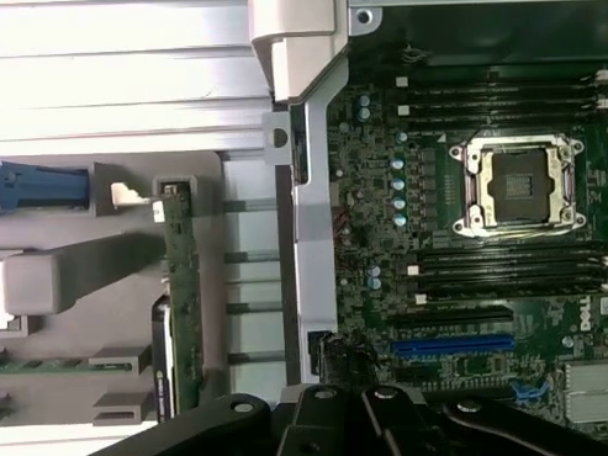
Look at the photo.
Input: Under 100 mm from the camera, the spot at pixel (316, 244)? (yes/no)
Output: no
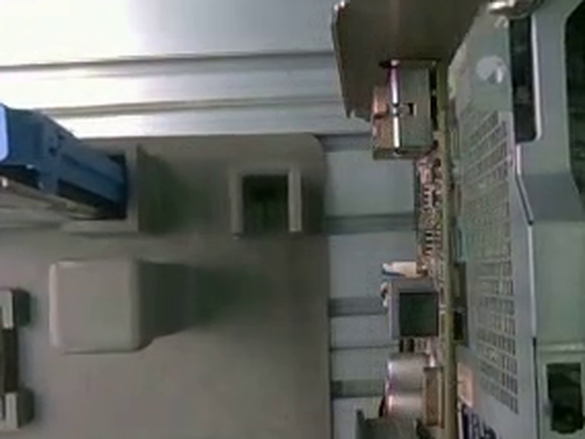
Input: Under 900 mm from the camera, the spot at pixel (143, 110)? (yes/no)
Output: yes
